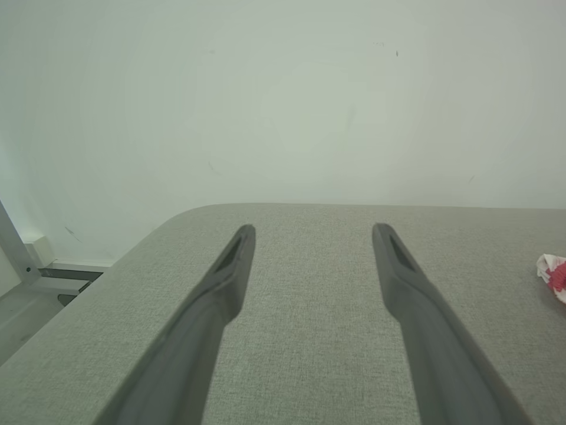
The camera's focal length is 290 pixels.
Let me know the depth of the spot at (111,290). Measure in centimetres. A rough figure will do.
35 cm

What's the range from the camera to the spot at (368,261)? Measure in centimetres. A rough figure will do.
33 cm

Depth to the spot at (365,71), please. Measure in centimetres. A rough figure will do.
56 cm

